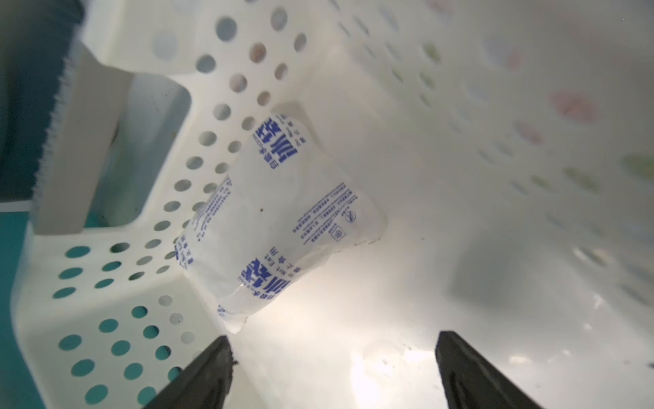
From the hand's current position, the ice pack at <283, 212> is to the left.
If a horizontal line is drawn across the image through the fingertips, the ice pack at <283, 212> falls above it.
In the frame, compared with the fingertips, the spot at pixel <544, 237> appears higher.
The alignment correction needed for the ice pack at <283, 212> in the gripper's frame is 2.3 cm left and 3.9 cm up.
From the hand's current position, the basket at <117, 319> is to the left.
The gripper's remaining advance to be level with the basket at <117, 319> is 3.1 cm.
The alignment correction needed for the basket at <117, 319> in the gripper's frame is 12.7 cm left and 2.6 cm down.
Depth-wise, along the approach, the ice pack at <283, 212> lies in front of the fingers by 3.5 cm.
